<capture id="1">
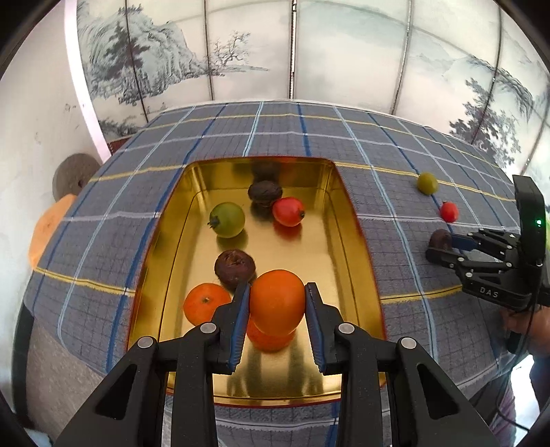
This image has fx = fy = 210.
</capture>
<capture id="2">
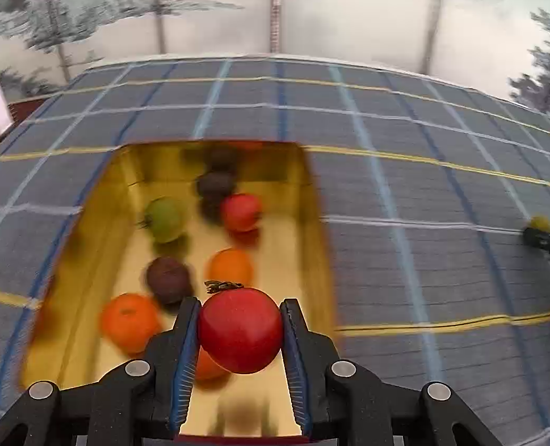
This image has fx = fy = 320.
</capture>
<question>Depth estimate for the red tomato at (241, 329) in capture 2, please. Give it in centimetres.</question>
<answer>10.1 centimeters</answer>
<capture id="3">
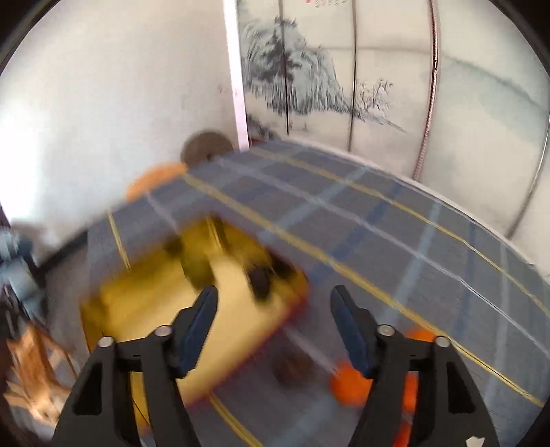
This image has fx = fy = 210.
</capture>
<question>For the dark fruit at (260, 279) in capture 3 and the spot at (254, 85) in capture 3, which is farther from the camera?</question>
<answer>The spot at (254, 85) in capture 3</answer>
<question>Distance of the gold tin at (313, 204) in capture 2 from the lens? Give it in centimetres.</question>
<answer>24.2 centimeters</answer>
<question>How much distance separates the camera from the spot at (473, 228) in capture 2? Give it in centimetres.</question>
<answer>28.9 centimeters</answer>
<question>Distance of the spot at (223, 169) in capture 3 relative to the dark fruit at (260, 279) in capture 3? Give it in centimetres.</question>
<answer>35.5 centimeters</answer>
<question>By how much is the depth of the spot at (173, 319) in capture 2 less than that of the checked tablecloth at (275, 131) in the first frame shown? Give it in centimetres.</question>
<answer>17.2 centimeters</answer>
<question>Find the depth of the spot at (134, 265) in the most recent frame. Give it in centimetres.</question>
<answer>22.0 centimeters</answer>
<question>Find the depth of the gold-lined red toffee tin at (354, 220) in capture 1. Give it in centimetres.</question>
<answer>17.6 centimeters</answer>
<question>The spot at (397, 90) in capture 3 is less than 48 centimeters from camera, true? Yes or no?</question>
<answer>No</answer>
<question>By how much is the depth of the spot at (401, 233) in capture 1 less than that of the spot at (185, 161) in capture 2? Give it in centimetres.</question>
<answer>6.3 centimeters</answer>
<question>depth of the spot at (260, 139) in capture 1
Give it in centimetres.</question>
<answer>35.8 centimeters</answer>
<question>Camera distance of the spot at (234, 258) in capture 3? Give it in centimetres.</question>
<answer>28.7 centimeters</answer>
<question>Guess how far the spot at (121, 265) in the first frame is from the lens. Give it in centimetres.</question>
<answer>19.2 centimeters</answer>
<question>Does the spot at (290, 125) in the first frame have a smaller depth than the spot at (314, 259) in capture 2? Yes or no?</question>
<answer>No</answer>
